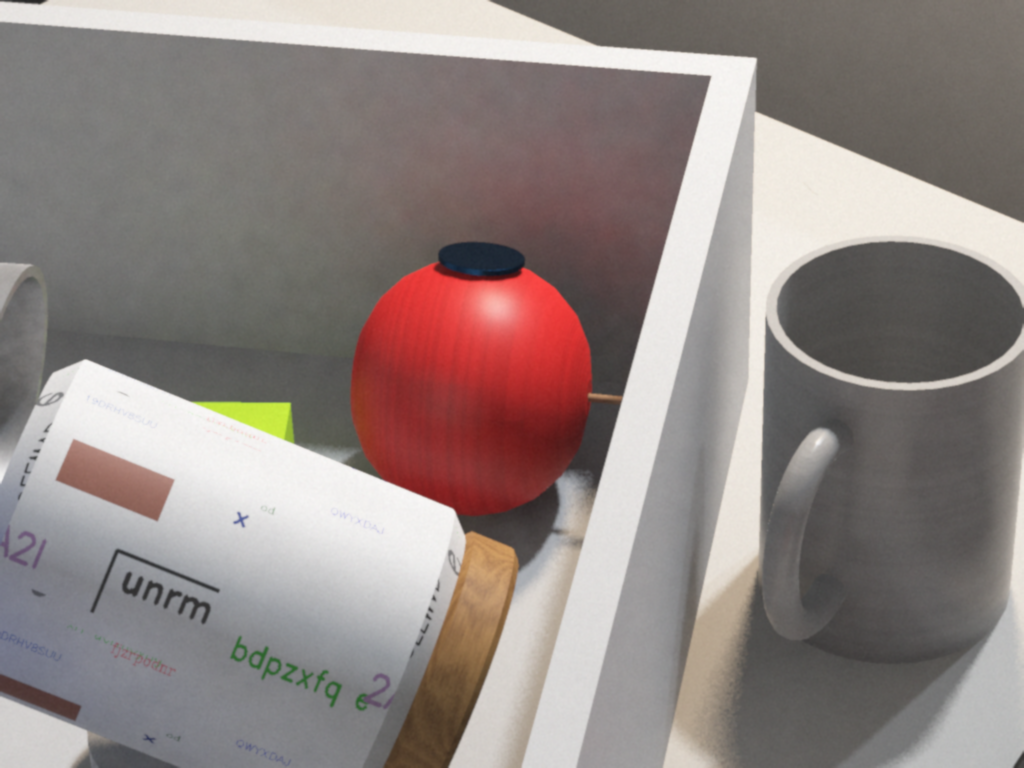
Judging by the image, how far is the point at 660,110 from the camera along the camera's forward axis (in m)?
0.899

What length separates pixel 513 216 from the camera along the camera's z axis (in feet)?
3.058

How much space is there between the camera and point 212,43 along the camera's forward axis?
91.5 cm

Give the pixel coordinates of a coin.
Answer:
[481, 258]

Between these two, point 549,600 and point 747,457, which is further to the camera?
point 747,457

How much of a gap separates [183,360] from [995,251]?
278 mm

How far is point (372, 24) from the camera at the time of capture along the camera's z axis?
115.9 cm

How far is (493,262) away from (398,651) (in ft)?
0.611

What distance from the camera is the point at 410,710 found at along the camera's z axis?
2.402 feet

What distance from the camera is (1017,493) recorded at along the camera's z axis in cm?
84.9

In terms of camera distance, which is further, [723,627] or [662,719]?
[723,627]

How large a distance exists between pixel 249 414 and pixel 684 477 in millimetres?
161

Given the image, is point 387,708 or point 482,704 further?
point 482,704

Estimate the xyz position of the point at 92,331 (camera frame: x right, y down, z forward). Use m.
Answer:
(-0.139, -0.017, 0.992)

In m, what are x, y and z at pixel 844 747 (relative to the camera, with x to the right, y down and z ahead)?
(0.092, 0.101, 0.829)

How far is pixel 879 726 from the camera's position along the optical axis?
83.5cm

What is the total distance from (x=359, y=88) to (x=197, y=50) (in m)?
0.051

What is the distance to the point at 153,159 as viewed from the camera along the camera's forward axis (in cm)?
94.6
